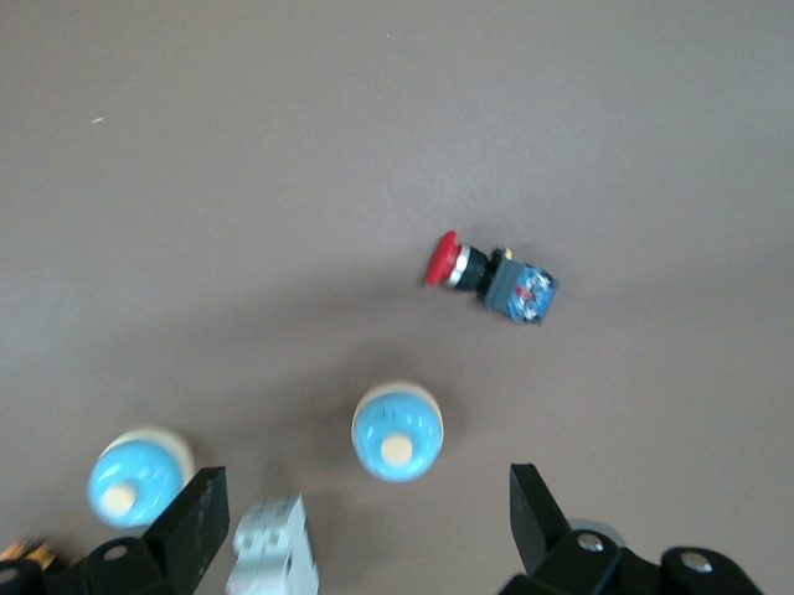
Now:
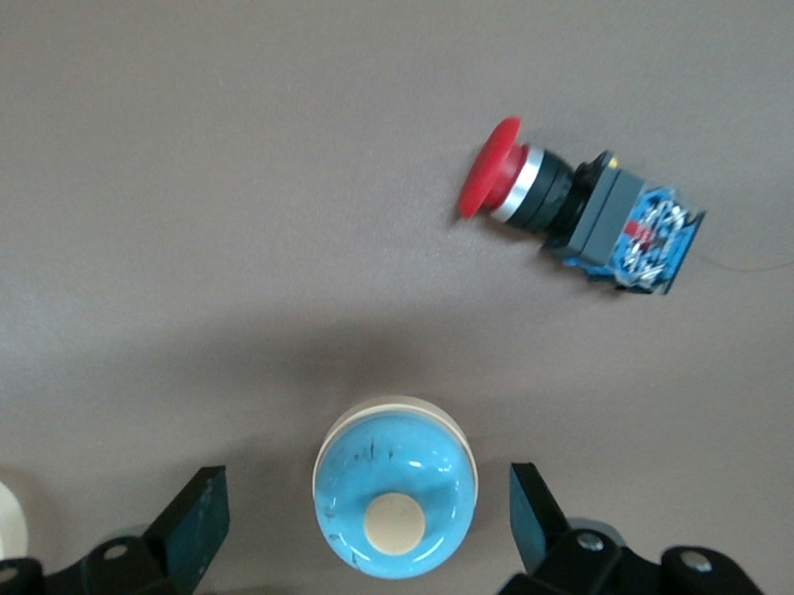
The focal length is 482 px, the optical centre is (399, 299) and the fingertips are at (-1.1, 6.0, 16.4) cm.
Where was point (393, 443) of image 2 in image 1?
[395, 410]
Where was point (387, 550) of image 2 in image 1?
[393, 465]
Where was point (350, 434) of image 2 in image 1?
[373, 405]
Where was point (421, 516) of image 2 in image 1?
[410, 447]
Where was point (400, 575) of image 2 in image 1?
[400, 480]
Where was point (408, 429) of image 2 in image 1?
[403, 402]
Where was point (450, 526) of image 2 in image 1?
[427, 454]
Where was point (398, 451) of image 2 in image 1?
[398, 413]
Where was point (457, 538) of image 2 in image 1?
[430, 461]
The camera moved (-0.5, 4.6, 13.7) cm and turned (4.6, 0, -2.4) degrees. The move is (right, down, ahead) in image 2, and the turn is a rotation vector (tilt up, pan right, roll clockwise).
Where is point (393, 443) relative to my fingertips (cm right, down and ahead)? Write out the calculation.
In image 1: (395, 410)
Lens distortion: small
With the camera's turn undone = (395, 410) rotated by (-4.6, 0, 2.4) degrees = (389, 451)
Disparity in y = 451 − 443 = 8 px, too small to triangulate
Depth by eye ≈ 16.2 cm
Right of the camera = (x − centre x) × depth / focal length = (393 − 399) × 16.2 / 482 = -0.2 cm
Down from the camera = (y − centre y) × depth / focal length = (443 − 299) × 16.2 / 482 = 4.8 cm
Offset = (right, down, depth) − fingertips = (-0.2, 4.8, 16.2) − (-1.1, 6.0, 16.4) = (0.9, -1.2, -0.2) cm
Between the fingers? maybe
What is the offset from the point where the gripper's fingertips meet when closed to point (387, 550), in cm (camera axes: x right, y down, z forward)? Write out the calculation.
In image 1: (393, 465)
Lens distortion: small
With the camera's turn undone = (393, 465) rotated by (-4.6, 0, 2.4) degrees = (385, 509)
Disparity in y = 509 − 550 = -41 px
Pixels from centre = 509 − 299 = 210 px
Depth = (focal length × move down − pixels from centre × move ahead) / disparity = (482 × 4.6 − 210 × 13.7) / (-41) = (2217.2 − 2877) / (-41) = -659.8 / (-41) = 16.1 cm
Right of the camera = (x − centre x) × depth / focal length = (387 − 399) × 16.1 / 482 = -0.4 cm
Down from the camera = (y − centre y) × depth / focal length = (550 − 299) × 16.1 / 482 = 8.4 cm
Offset = (right, down, depth) − fingertips = (-0.4, 8.4, 16.1) − (-1.1, 6.0, 16.4) = (0.7, 2.4, -0.3) cm
Between the fingers? no
